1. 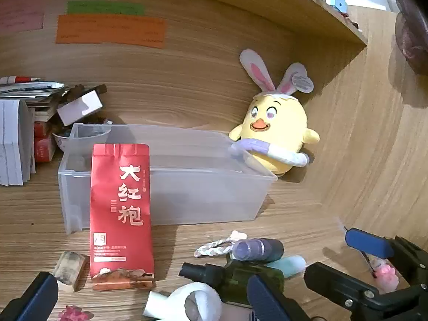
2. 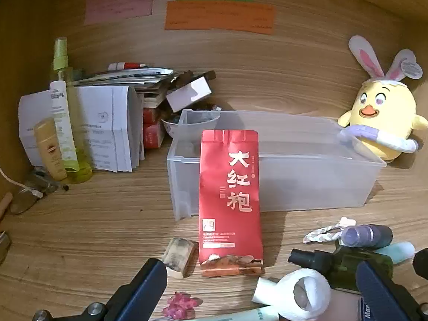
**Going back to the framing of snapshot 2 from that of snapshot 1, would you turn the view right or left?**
left

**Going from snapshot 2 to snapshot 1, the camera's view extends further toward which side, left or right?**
right

